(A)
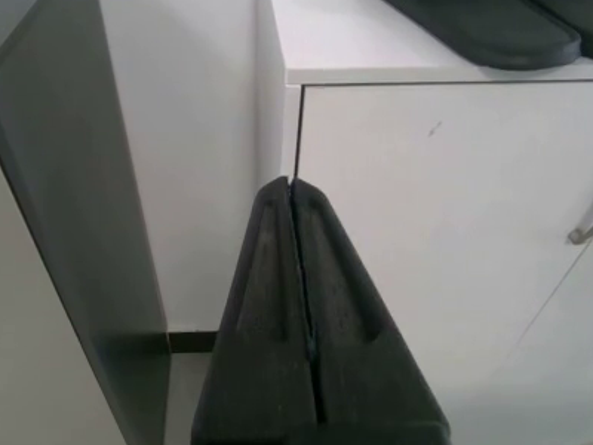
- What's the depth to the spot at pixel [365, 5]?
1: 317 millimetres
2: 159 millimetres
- 1
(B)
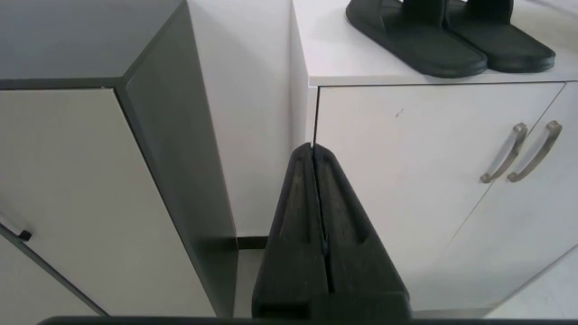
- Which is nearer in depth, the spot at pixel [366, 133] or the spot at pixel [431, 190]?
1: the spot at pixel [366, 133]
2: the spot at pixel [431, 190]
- 1
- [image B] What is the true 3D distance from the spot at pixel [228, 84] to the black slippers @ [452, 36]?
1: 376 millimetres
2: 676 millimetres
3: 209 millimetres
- 1
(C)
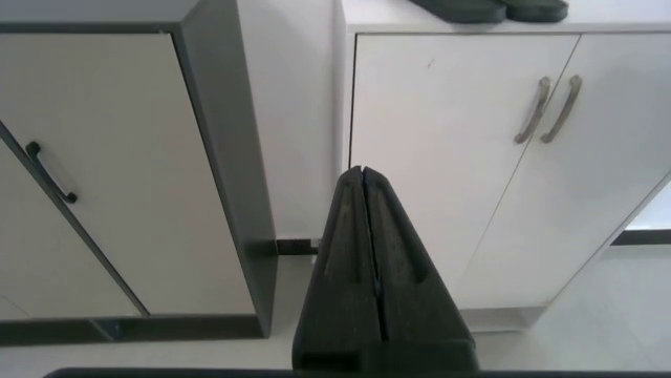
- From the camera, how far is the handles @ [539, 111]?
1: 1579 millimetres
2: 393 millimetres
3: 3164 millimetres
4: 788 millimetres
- 2
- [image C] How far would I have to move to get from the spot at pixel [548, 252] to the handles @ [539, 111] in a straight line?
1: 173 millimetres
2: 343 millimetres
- 2
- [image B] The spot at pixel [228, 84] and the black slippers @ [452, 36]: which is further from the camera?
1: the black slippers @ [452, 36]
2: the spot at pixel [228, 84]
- 2
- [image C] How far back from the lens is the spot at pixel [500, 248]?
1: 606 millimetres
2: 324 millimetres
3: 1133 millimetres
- 1
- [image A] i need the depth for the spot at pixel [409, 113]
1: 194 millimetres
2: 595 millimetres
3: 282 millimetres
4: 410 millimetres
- 3
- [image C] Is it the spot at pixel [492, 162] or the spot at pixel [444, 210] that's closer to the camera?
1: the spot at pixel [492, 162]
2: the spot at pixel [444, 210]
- 1
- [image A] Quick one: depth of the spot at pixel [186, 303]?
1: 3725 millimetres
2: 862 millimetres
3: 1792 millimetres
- 2
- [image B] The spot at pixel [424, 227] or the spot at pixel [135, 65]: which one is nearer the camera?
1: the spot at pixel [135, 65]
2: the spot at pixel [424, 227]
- 1
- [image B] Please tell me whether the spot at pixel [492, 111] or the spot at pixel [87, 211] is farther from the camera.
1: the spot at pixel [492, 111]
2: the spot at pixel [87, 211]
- 2
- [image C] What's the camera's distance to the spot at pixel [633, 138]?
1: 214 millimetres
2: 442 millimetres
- 2
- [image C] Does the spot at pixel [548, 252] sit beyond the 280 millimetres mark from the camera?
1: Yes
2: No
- 1
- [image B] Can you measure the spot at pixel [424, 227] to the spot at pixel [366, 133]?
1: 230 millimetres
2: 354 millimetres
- 1
